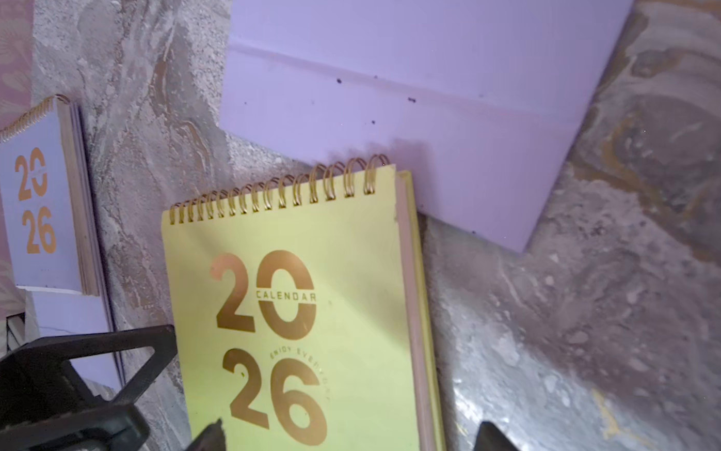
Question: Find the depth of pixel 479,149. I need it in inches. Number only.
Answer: 4.6

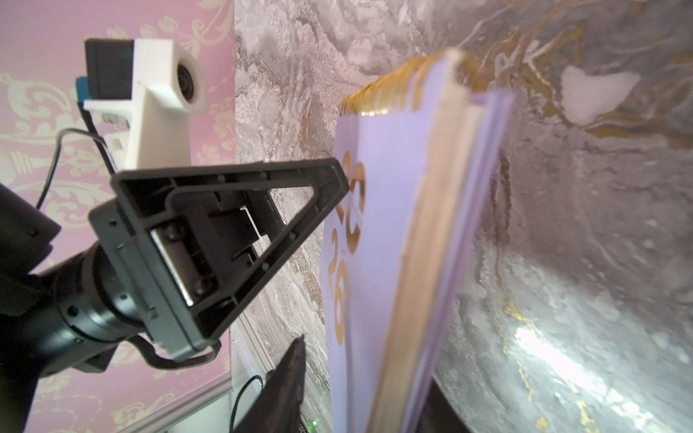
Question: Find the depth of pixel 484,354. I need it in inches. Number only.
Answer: 5.2

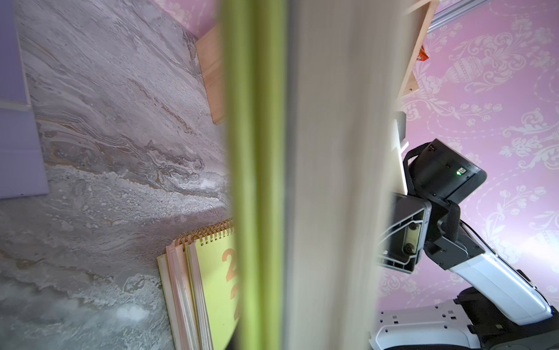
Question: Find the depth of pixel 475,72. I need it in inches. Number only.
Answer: 25.9

